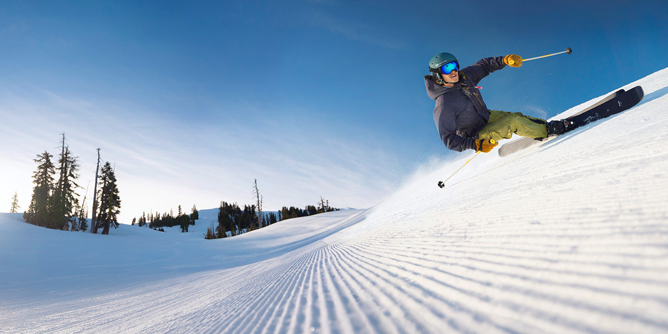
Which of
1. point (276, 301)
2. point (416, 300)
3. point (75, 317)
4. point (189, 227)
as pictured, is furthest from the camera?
point (189, 227)

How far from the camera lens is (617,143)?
1.96 m

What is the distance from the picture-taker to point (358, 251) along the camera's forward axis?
236 cm

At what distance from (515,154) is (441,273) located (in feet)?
15.0

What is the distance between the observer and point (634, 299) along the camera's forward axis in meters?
0.48

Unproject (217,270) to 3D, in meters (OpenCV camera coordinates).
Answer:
(-2.84, 2.52, 6.44)

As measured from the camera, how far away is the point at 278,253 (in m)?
9.20

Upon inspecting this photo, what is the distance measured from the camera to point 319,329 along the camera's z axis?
866 mm

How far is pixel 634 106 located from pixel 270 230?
65.4 feet

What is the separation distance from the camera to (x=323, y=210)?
56.2 meters

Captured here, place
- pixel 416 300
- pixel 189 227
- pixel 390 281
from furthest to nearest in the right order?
pixel 189 227 → pixel 390 281 → pixel 416 300

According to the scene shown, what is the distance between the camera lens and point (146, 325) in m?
1.69

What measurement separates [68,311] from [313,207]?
192ft

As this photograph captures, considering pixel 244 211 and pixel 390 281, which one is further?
pixel 244 211

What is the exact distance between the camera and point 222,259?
33.8 ft

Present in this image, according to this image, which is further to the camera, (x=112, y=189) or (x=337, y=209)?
(x=337, y=209)

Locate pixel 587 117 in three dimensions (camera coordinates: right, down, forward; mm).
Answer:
(3769, -734, 3938)

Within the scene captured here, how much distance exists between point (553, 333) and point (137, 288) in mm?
6396

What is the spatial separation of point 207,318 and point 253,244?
50.7 ft

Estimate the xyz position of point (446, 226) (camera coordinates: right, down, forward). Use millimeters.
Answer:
(741, 395, 1745)

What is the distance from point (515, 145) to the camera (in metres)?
4.80

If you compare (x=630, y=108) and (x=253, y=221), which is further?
(x=253, y=221)

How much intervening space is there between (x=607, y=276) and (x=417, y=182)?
990 centimetres
